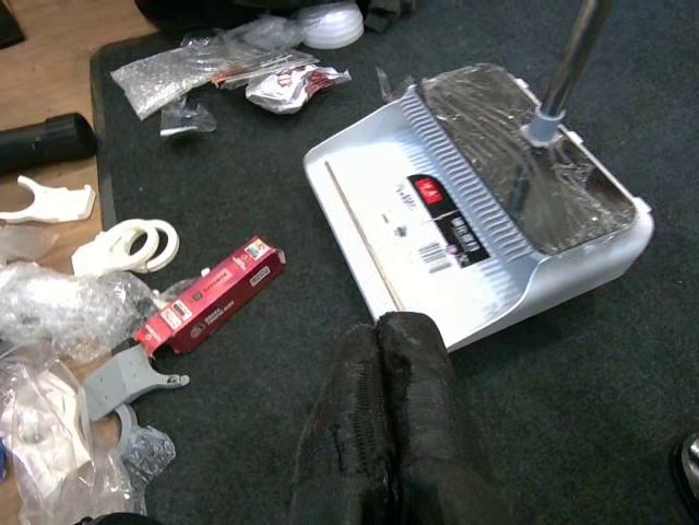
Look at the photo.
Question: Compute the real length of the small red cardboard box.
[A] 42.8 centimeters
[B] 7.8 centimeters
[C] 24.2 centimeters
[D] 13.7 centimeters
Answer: [D] 13.7 centimeters

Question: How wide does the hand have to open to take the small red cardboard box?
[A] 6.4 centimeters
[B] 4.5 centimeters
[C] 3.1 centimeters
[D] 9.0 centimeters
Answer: [B] 4.5 centimeters

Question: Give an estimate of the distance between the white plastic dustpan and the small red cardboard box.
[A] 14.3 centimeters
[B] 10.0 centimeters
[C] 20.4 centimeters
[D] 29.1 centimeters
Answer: [C] 20.4 centimeters

